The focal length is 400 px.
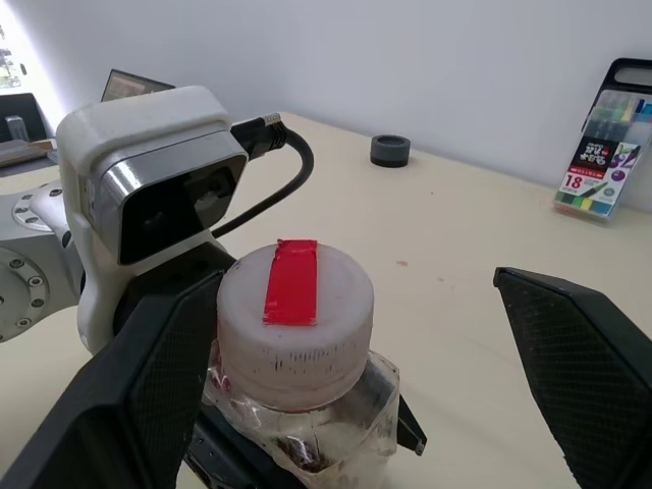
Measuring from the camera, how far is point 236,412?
0.372ft

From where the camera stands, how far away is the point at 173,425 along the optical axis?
0.233ft

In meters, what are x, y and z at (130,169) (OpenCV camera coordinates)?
(-0.050, -0.020, 0.104)

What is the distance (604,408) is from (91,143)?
12.5cm

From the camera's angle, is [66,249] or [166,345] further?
[66,249]

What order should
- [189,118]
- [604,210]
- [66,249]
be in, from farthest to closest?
[604,210] > [66,249] > [189,118]

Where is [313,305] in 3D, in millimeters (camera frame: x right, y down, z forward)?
(-2, 14, 96)

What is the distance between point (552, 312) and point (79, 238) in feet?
0.438

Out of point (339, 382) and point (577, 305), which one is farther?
point (339, 382)

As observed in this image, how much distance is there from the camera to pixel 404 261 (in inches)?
16.92

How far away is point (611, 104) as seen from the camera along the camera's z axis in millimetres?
509

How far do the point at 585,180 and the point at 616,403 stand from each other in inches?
22.03

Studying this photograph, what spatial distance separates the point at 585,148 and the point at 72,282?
1.950 feet

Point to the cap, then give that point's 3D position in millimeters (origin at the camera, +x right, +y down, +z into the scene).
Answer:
[295, 362], at (-6, 26, 91)

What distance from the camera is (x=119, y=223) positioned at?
0.358 ft

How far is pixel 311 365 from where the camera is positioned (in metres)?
0.092

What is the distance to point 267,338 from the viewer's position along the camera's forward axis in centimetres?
9.0

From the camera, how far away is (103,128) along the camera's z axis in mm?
106
